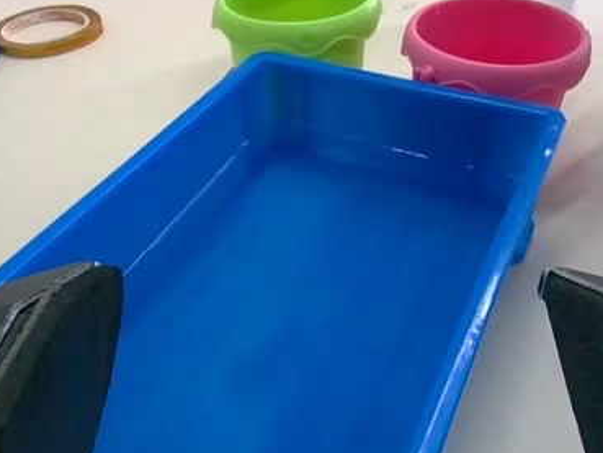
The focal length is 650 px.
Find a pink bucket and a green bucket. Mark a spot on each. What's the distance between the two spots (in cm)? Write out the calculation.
Pink bucket: at (510, 46), depth ~ 39.6 cm
Green bucket: at (334, 28), depth ~ 38.2 cm
Gap in the image plane ~ 11.0 cm
Depth gap = 39.6 - 38.2 = 1.4 cm
Distance = sqrt(gap in the image plane**2 + depth gap**2) = sqrt(11.0**2 + 1.4**2) = 11.1 cm
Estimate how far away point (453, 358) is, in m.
0.195
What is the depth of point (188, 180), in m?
0.332
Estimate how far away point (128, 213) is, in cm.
29.0
